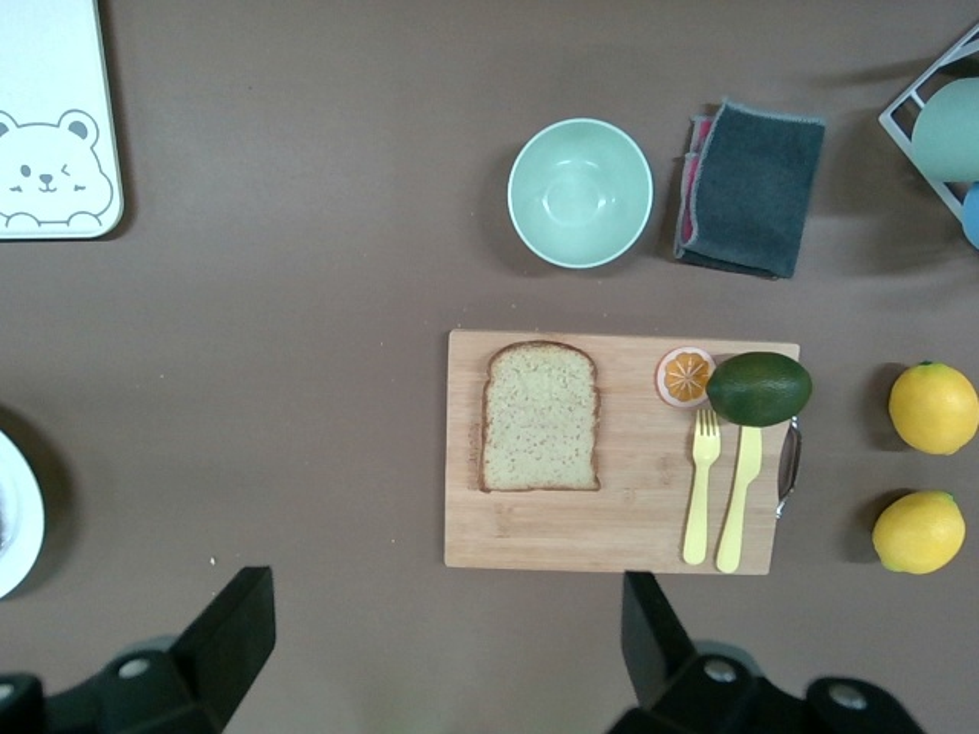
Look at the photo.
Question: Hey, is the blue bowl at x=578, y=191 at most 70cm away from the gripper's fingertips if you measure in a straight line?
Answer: yes

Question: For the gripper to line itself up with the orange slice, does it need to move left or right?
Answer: right

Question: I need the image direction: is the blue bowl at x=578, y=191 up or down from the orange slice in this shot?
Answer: up

